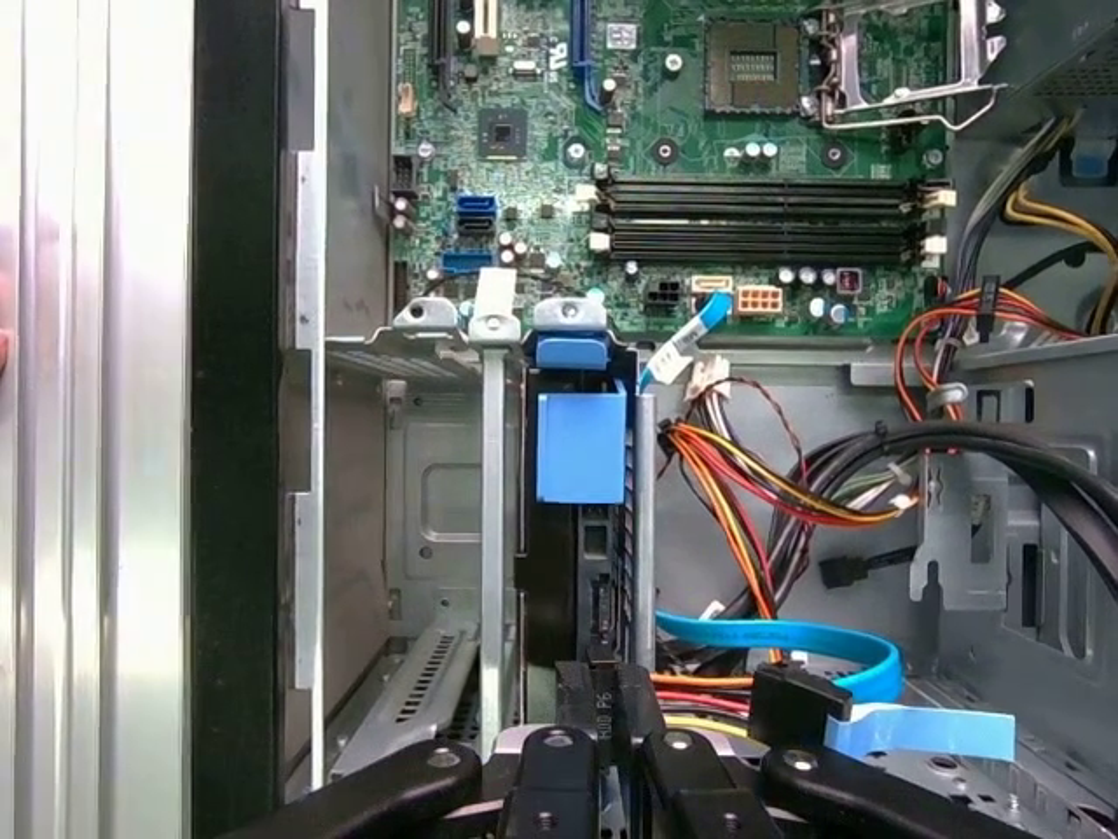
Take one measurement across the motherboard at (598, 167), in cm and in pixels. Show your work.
Physical span ≈ 24.0 cm
Edges: (394, 166), (944, 170)
Span in pixels = √((944 − 394)² + (170 − 166)²) = 550 px
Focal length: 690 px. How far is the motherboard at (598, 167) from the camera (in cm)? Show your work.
Depth = focal length × physical span / span in pixels = 690 × 24.0 / 550 = 30.1 cm
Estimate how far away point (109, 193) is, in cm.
32.0
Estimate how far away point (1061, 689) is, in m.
0.233
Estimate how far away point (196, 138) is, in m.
0.147
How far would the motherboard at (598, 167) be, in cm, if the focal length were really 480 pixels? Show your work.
Depth = focal length × physical span / span in pixels = 480 × 24.0 / 550 = 20.9 cm
